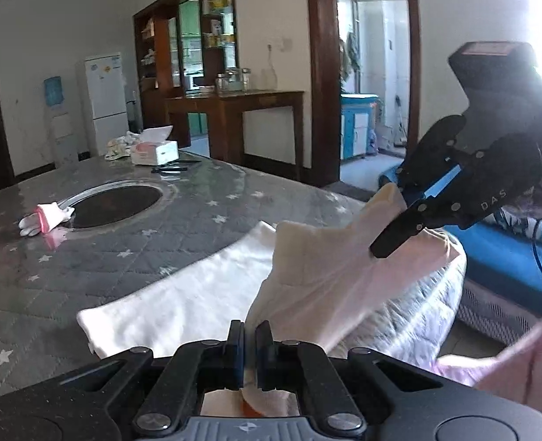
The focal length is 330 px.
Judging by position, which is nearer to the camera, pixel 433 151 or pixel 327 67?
pixel 433 151

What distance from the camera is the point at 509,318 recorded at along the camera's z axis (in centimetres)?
86.7

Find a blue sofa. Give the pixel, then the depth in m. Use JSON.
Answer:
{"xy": [510, 256], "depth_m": 0.955}

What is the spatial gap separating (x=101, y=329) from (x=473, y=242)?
1223mm

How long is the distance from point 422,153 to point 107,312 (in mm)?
346

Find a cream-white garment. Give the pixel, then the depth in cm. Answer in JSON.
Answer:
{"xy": [177, 305], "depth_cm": 32.5}

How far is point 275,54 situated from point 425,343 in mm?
2586

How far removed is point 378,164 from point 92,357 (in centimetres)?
339.9

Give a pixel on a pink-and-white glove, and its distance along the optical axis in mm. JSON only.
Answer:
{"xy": [45, 217], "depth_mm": 504}

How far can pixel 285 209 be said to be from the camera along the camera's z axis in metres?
0.561

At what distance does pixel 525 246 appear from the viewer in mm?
1013

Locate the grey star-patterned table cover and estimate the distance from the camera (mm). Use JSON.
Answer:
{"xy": [71, 265], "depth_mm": 407}

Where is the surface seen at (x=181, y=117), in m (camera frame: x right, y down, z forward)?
(-1.169, -1.397, 4.110)

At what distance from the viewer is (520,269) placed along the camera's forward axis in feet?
2.896

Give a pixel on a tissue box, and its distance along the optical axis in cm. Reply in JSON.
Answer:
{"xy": [155, 151], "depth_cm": 84.3}

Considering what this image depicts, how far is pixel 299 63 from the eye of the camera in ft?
7.548

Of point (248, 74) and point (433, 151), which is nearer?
point (433, 151)

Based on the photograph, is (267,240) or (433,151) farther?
(267,240)

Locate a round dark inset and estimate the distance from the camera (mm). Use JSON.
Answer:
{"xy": [115, 206], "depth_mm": 617}

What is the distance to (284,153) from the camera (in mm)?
2766

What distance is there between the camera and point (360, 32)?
3487 millimetres

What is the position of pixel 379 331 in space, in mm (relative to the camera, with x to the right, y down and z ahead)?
(107, 106, 291)

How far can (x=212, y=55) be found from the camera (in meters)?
3.129
